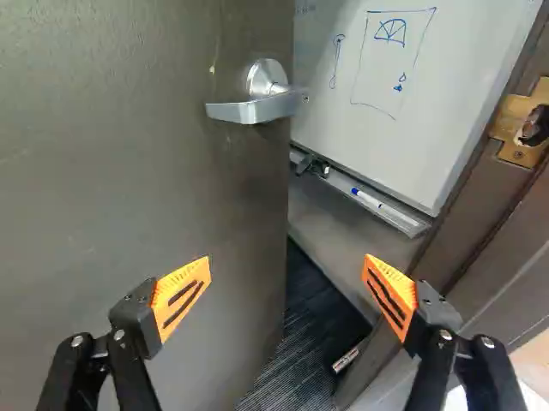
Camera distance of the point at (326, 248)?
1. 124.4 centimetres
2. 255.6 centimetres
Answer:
1.
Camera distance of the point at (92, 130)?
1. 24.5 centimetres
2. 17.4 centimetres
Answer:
2.
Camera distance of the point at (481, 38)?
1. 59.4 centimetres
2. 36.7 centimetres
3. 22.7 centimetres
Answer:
2.
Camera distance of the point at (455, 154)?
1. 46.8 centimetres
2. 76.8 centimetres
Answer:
1.
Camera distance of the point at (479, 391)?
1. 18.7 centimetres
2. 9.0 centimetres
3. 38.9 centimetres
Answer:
2.
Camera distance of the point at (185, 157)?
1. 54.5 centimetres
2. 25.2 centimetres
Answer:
2.
